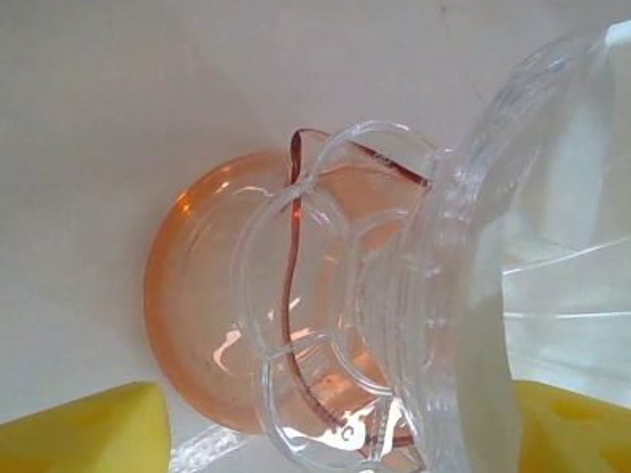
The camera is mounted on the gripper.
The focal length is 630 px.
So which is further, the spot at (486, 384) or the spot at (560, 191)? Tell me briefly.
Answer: The spot at (560, 191) lies farther out.
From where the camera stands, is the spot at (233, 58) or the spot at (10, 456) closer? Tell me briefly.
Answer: Closer: the spot at (10, 456)
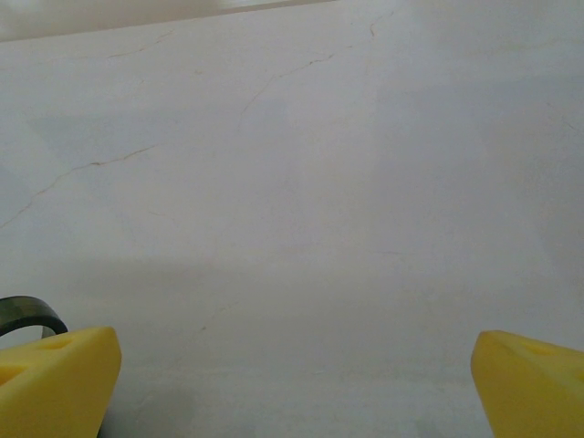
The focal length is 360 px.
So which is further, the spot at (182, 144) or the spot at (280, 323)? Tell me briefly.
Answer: The spot at (182, 144) lies farther out.
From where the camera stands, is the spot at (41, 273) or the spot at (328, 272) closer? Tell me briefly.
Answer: Closer: the spot at (328, 272)
